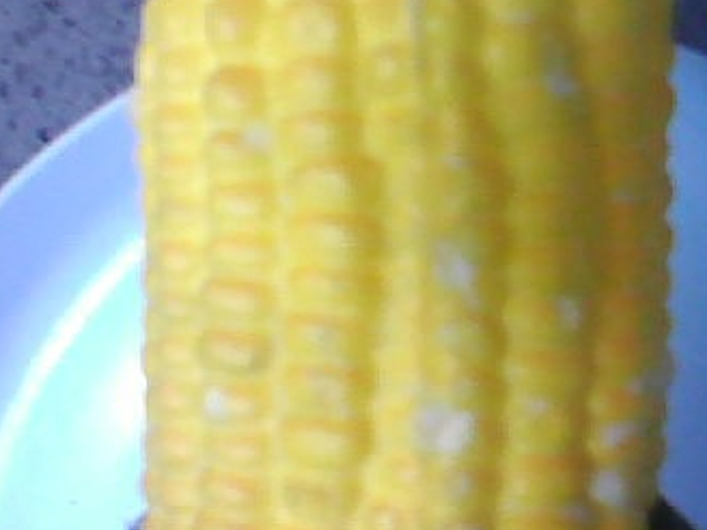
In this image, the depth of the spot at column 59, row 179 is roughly 17 cm.
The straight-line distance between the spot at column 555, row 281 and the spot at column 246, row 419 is 3 cm.
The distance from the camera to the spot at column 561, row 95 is 8 cm.
